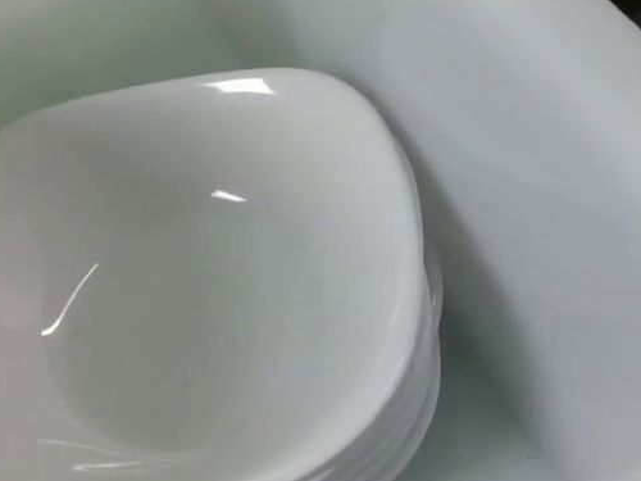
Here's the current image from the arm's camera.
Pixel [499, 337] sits 32.4 cm from the camera.
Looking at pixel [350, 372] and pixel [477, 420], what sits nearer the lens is pixel [350, 372].
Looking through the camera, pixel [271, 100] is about 32.5 cm away.
